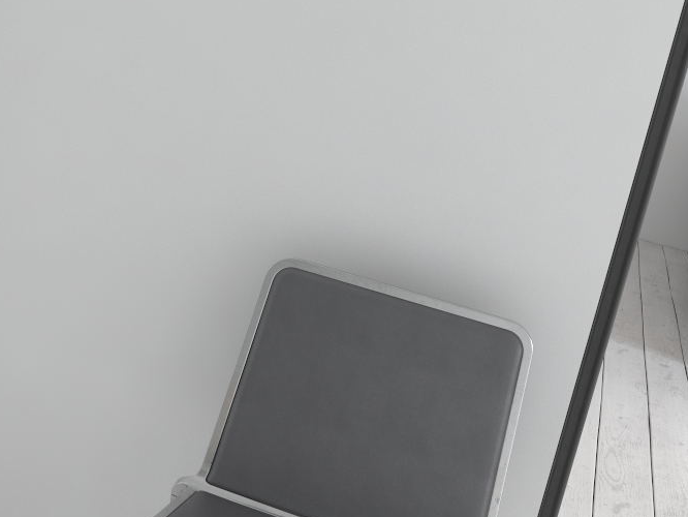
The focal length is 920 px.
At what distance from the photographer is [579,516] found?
2445mm

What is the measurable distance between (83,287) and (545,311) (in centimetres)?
81

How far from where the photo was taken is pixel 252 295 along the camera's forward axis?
61.6 inches

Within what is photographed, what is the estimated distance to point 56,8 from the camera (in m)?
1.56

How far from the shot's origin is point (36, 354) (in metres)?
1.72

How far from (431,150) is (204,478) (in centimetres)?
61

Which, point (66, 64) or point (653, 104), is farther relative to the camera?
point (66, 64)

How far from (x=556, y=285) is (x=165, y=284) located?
67cm

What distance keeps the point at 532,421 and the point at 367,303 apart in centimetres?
34

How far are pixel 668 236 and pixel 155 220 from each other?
520 cm

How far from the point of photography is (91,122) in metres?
1.58

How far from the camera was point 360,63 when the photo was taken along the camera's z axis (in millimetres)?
1424

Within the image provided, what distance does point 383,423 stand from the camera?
4.49 ft

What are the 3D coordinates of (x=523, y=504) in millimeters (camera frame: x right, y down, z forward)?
(294, 402, 1503)

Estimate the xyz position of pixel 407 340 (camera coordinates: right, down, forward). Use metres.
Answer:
(0.09, 0.12, 1.36)

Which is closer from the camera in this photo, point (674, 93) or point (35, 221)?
point (674, 93)

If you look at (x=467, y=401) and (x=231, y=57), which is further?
(x=231, y=57)

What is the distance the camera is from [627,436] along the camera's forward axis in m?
3.00

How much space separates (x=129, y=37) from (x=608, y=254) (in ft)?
2.80

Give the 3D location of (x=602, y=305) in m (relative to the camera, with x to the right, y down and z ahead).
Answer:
(0.46, 0.08, 1.61)

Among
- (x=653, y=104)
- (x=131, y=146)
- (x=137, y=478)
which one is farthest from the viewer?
(x=137, y=478)

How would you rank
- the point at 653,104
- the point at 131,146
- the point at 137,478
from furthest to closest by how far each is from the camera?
1. the point at 137,478
2. the point at 131,146
3. the point at 653,104

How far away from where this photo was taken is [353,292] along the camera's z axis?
4.53 ft
